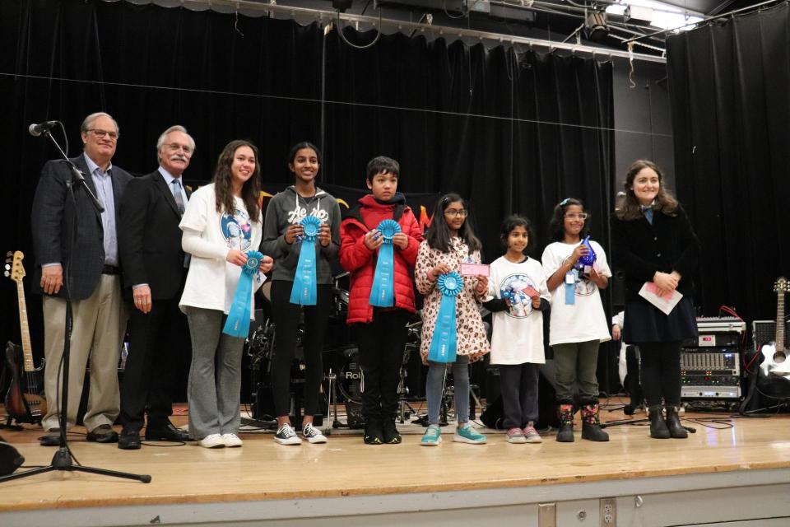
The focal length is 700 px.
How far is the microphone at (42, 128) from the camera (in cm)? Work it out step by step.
Edges: (28, 129), (60, 124)
Physical size across the view ≈ 11.4 cm
Apparent size = sqrt((60 - 28)^2 + (129 - 124)^2) = 32 px
Distance from the camera = focal length * physical size / apparent size = 700 * 11.4 / 32 = 249.4 cm
